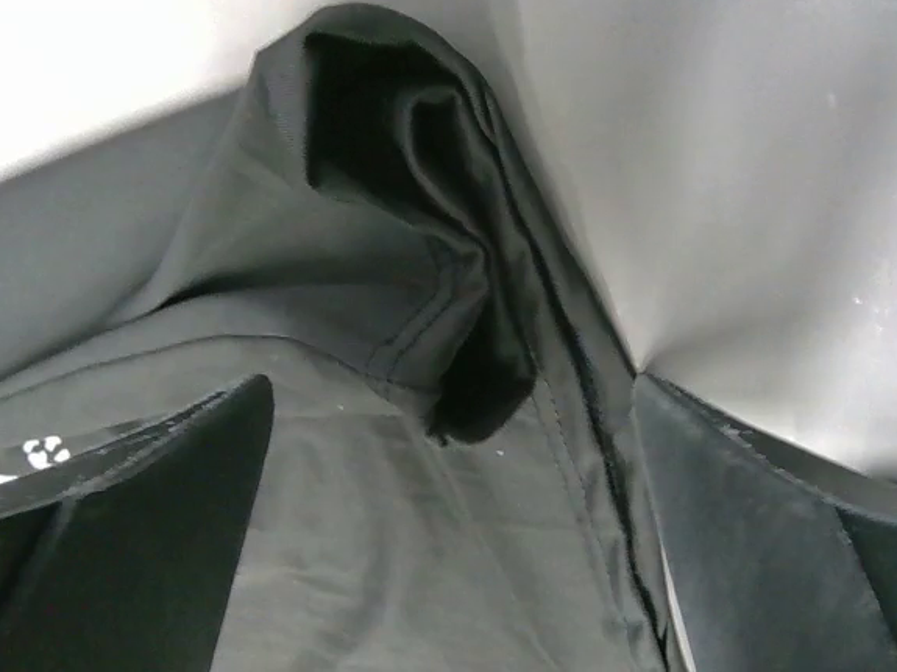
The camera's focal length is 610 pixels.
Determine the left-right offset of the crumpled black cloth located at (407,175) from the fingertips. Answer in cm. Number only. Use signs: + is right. -0.9
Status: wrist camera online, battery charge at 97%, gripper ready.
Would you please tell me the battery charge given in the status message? The battery charge is 97%.
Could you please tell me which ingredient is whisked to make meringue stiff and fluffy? Egg whites
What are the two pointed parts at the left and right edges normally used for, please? They are gripper fingers, normally used for grasping and holding objects.
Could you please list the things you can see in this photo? There is a piece of dark stitched fabric on a pale, shiny surface, with two dark gripper fingers at the sides.
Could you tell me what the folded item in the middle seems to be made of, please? Woven fabric
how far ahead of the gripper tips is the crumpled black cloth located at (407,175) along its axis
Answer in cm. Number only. 2.8
